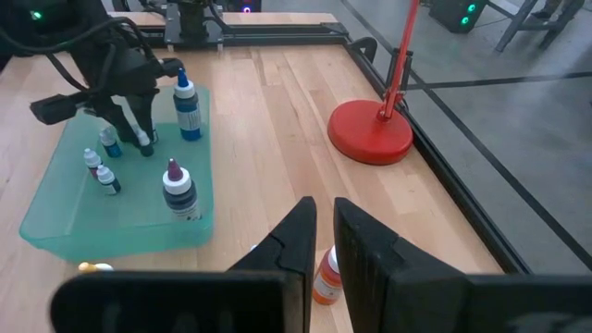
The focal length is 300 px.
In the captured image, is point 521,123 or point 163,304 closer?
point 163,304

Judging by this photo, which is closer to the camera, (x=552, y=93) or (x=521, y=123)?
(x=521, y=123)

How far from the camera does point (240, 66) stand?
65.2 centimetres

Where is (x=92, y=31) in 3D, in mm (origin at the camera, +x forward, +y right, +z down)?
(320, -216, -144)

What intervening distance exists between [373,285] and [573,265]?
2.070 metres

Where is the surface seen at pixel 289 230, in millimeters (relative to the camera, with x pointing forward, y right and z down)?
(79, -1, 17)

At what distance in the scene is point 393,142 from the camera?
494 mm

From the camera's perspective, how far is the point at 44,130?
46.3 centimetres

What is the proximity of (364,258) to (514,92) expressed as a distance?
10.826 ft

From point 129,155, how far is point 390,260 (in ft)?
1.545

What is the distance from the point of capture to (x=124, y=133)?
41.6cm

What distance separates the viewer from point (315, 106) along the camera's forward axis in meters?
0.583

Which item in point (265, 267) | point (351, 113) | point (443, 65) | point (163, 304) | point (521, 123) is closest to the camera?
point (163, 304)

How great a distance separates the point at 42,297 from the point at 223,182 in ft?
0.760

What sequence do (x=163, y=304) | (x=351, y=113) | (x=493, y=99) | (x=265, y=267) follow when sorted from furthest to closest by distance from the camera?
(x=493, y=99), (x=351, y=113), (x=265, y=267), (x=163, y=304)

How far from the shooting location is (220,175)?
44.5cm

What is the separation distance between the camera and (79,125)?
422mm

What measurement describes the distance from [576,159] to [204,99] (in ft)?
8.754

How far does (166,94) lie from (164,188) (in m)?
0.223

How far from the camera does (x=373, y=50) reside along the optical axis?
0.752 m

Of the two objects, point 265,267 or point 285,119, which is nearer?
point 265,267

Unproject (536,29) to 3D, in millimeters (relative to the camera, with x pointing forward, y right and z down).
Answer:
(3205, 2614, -1475)

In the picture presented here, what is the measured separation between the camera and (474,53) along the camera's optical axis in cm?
309.0
